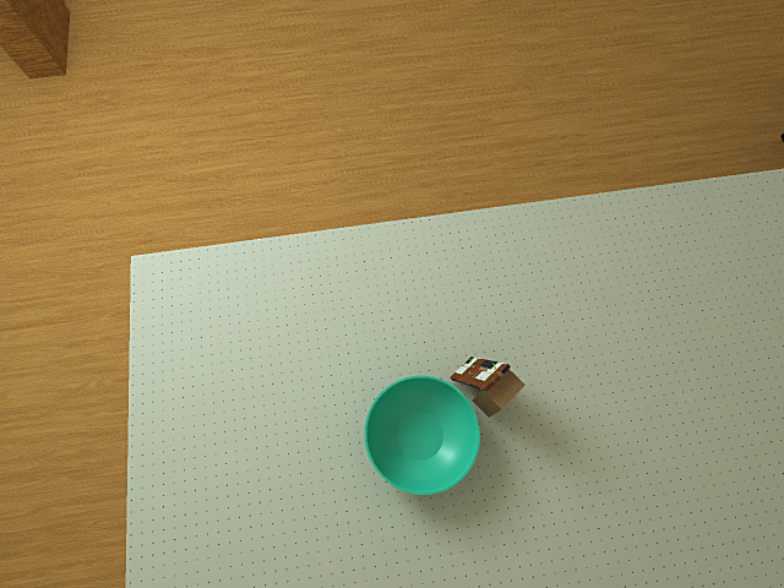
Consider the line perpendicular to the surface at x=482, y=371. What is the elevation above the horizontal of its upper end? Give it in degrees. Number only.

24

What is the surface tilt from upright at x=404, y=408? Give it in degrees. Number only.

63

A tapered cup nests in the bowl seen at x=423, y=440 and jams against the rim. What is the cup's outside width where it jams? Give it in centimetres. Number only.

15.9

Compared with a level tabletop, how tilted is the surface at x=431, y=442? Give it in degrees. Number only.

0

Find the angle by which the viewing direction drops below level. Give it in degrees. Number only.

70

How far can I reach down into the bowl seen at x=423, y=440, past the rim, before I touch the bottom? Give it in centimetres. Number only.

5.3

